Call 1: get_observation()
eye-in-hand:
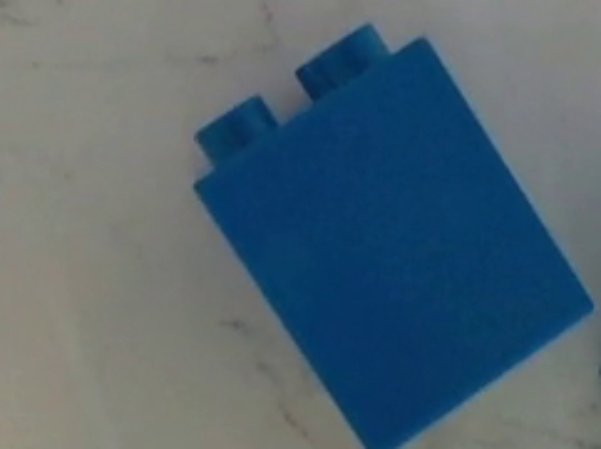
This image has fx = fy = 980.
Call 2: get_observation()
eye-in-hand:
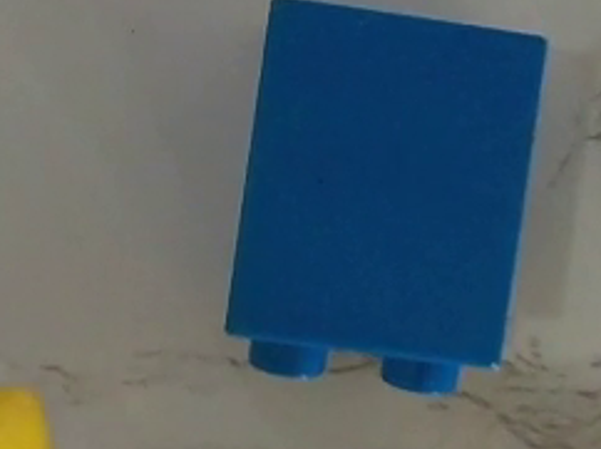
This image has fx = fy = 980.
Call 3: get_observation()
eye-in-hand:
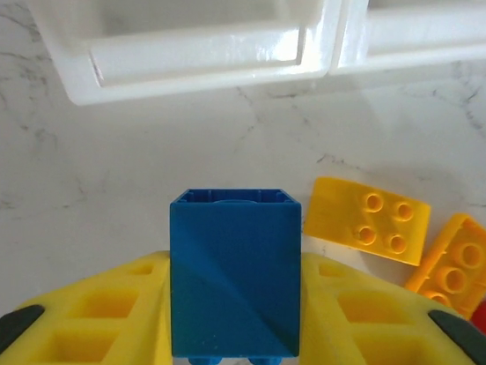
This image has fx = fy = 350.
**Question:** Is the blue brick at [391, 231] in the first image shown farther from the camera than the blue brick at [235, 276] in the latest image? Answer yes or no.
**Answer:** yes

